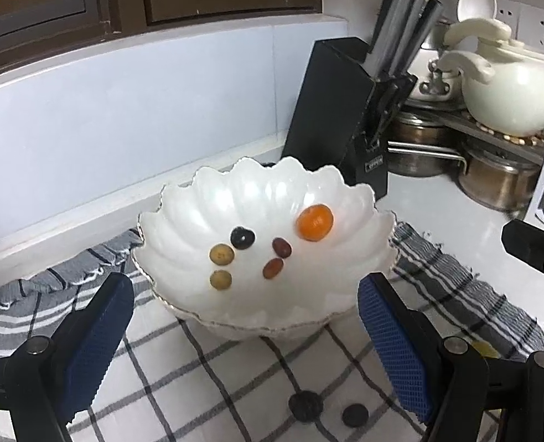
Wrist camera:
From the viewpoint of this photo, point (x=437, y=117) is 46.4 centimeters away.
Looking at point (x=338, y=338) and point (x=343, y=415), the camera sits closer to point (x=343, y=415).
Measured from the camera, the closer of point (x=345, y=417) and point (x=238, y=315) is point (x=345, y=417).
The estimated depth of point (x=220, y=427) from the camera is 24.9 centimeters.
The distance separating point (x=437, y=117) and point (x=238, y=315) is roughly 40.3 centimeters.
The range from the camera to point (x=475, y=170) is 47.8 centimeters.
